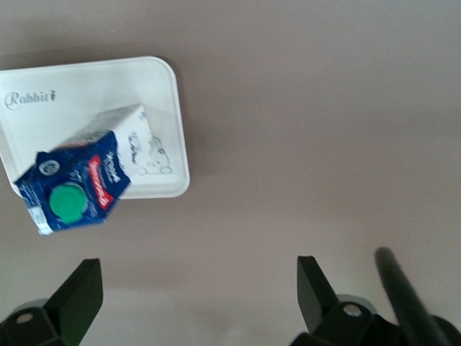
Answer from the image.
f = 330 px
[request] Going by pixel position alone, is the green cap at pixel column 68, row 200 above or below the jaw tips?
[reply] Above.
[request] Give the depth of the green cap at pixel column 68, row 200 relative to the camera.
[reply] 31.5 cm.
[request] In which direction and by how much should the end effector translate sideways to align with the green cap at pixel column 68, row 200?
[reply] Left: 13.4 cm.
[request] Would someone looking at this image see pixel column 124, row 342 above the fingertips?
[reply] No.
